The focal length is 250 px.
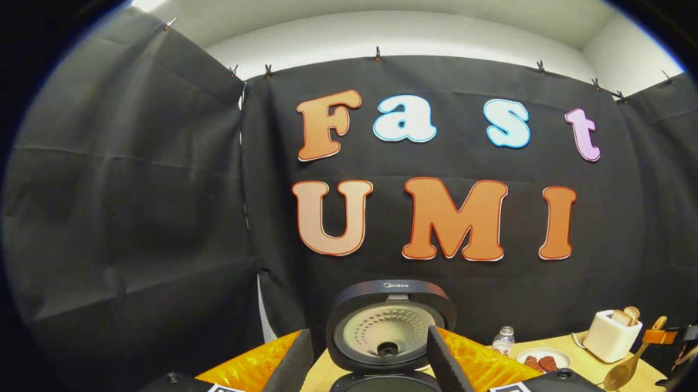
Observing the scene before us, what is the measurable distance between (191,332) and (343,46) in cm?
148.3

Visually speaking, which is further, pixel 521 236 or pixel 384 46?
pixel 384 46

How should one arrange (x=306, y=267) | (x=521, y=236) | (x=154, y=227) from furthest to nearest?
1. (x=306, y=267)
2. (x=521, y=236)
3. (x=154, y=227)

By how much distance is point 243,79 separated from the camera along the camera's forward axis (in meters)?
1.14

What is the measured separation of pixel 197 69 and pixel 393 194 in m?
0.99

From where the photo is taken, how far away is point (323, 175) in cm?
95.2

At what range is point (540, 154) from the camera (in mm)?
720

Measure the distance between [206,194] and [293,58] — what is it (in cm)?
87.5

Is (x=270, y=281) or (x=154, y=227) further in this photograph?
(x=270, y=281)

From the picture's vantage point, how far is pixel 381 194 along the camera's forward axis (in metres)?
0.87

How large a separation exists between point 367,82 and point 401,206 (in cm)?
61.9

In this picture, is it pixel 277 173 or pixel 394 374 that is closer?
pixel 394 374

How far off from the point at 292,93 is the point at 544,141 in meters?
1.09

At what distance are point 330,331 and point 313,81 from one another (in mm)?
1094

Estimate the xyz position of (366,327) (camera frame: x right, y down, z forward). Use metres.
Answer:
(0.027, 0.256, 0.369)

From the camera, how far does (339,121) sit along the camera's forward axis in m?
0.96

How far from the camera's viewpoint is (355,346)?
380 millimetres

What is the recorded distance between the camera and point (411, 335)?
0.37 m

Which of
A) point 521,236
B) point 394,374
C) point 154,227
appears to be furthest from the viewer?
point 521,236

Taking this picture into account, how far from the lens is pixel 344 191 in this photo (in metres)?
0.91

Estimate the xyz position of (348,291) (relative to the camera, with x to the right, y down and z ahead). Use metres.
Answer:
(-0.002, 0.171, 0.365)

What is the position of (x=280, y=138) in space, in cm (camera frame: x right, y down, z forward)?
(-29.9, -29.1, 103.1)

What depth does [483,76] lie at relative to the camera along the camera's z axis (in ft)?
2.69
